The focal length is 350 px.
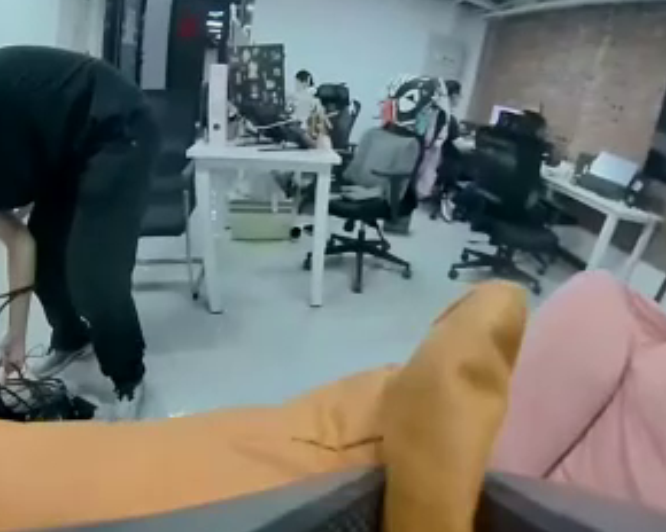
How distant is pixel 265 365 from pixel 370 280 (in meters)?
0.905

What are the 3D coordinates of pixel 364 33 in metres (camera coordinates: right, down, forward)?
(0.254, -3.027, 4.150)

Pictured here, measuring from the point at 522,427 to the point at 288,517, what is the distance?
1.160ft

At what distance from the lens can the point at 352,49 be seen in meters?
4.234

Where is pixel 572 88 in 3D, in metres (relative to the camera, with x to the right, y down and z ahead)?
(2.221, -1.844, 2.689)

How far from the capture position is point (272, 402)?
4.109 ft

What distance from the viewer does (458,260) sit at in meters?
2.484

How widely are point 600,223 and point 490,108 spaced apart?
7.824 ft

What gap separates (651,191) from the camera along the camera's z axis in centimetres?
188.9

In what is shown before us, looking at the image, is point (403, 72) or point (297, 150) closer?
point (297, 150)

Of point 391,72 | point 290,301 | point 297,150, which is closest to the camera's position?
point 297,150

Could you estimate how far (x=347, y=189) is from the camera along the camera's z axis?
2059 millimetres

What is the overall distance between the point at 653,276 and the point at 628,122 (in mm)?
1339

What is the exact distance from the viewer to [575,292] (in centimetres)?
35.3

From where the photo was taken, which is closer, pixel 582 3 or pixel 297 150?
pixel 297 150

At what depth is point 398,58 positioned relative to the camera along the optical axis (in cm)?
433.1

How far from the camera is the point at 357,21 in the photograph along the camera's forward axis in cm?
408.2
